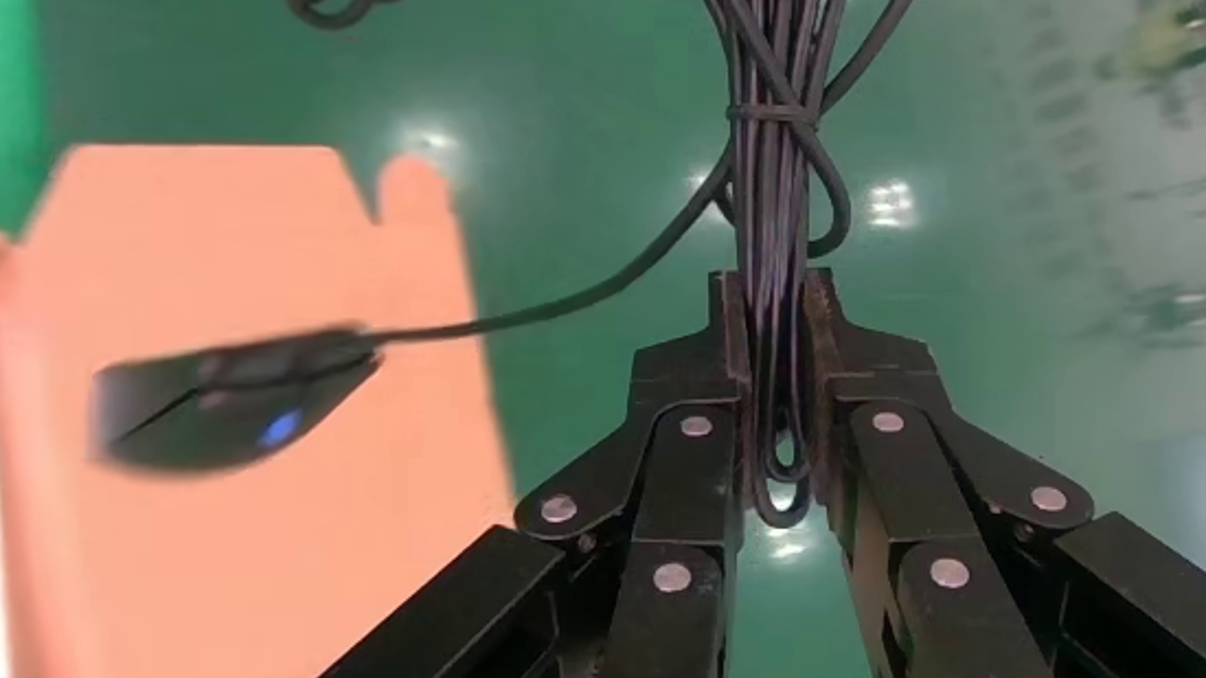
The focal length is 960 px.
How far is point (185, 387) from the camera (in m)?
0.461
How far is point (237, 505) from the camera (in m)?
0.470
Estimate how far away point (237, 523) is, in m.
0.468
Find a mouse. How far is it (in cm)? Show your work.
Location: (191, 431)
Edges: (229, 347), (249, 463)
Size in pixels = sqrt((249 - 229)^2 + (463 - 347)^2) = 118 px
Actual size ≈ 5.9 cm
Depth = focal length * actual size / size in pixels = 960 * 5.9 / 118 = 48.0 cm
